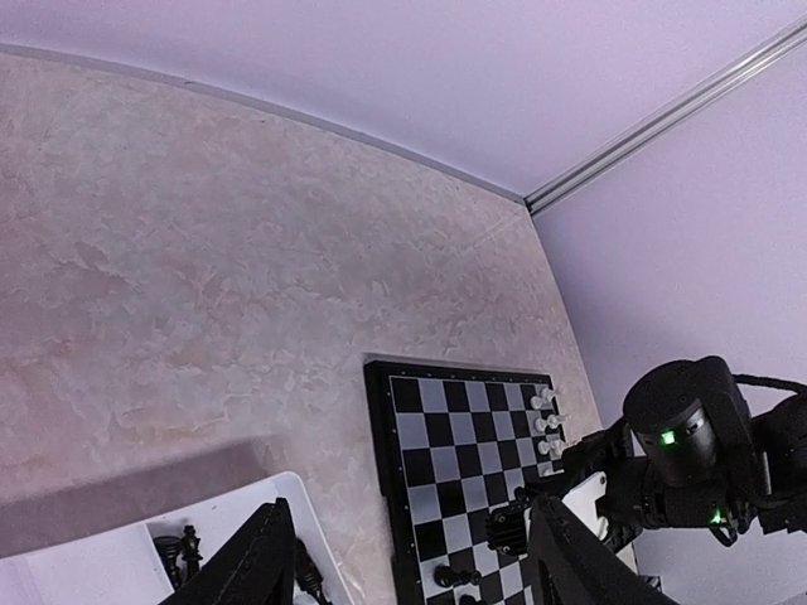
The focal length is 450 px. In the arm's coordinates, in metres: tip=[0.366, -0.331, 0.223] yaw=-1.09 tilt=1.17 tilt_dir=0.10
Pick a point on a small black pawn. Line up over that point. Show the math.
Small black pawn: at (169, 545)
Spot straight below the gripper: (190, 530)
Gap right in the picture ≈ -0.014 m
Gap up in the picture ≈ -0.012 m
Picture right, in the arm's axes = (cos(yaw), sin(yaw)) = (cos(-1.09), sin(-1.09)) = (0.462, -0.887)
Picture up, in the arm's axes = (-sin(yaw), cos(yaw)) = (0.887, 0.462)
Move = gap right * picture right + gap up * picture up = -0.014 * (0.462, -0.887) + (-0.012) * (0.887, 0.462) = (-0.017, 0.007) m
Goal = tip + move = (0.366, -0.331) + (-0.017, 0.007) = (0.349, -0.324) m
Distance to move = sqrt((-0.017)^2 + 0.007^2) = 0.018 m
Lined up to begin with (within 0.02 m)? 0.018 < 0.02, so yes
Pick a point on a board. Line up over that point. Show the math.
Board: at (458, 437)
Spot straight below the gripper: (190, 530)
Gap right in the picture ≈ 0.227 m
Gap up in the picture ≈ 0.102 m
Picture right, in the arm's axes = (cos(yaw), sin(yaw)) = (cos(-1.09), sin(-1.09)) = (0.462, -0.887)
Picture up, in the arm's axes = (-sin(yaw), cos(yaw)) = (0.887, 0.462)
Move = gap right * picture right + gap up * picture up = 0.227 * (0.462, -0.887) + 0.102 * (0.887, 0.462) = (0.195, -0.154) m
Goal = tip + move = (0.366, -0.331) + (0.195, -0.154) = (0.561, -0.485) m
Distance to move = sqrt(0.195^2 + (-0.154)^2) = 0.248 m
Lined up to begin with (within 0.02 m)? 0.248 >= 0.02, so no
